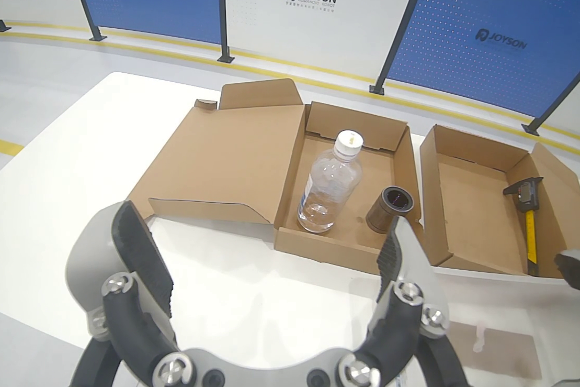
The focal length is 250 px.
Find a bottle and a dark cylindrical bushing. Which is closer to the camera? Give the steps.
Bottle: pixel (334, 175), depth ≈ 31.6 cm
Dark cylindrical bushing: pixel (395, 200), depth ≈ 40.0 cm
Compare the depths: 31.6 < 40.0
Closer: bottle
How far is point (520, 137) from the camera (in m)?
1.962
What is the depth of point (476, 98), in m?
2.065
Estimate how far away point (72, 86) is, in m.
2.016
